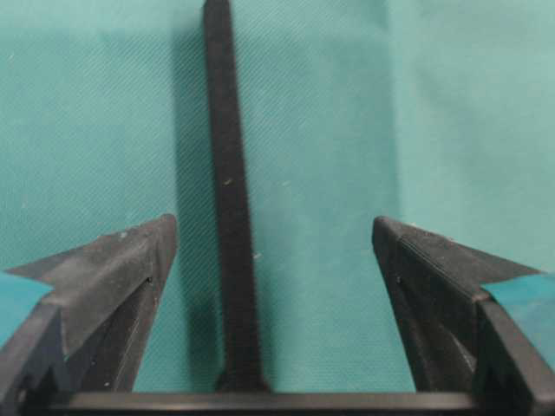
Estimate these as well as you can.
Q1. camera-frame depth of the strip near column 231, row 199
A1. Maybe 17.9 centimeters.

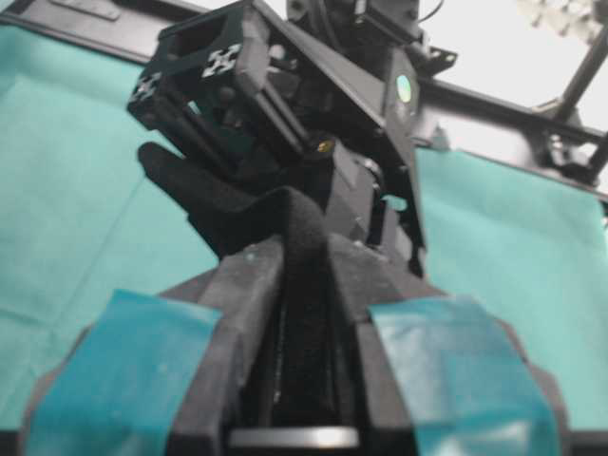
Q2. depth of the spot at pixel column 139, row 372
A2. Maybe 7.4 centimeters.

